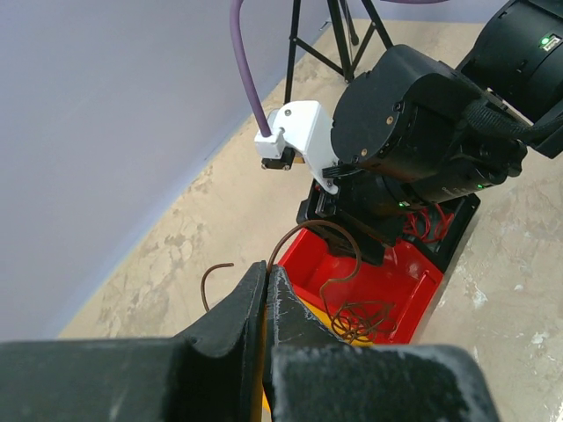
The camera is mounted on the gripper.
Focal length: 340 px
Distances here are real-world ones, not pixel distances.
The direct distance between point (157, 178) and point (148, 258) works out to 16.6 centimetres.
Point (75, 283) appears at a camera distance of 64.2 centimetres.
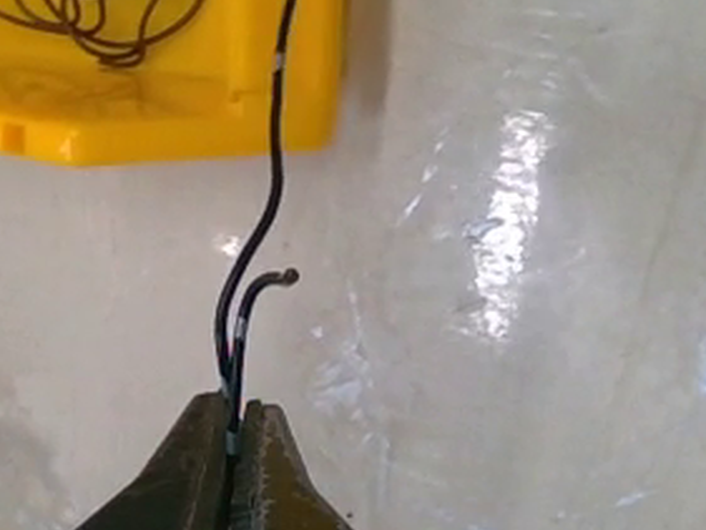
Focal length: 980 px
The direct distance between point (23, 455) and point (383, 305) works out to 15.4 centimetres.
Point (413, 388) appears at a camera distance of 28.2 centimetres.
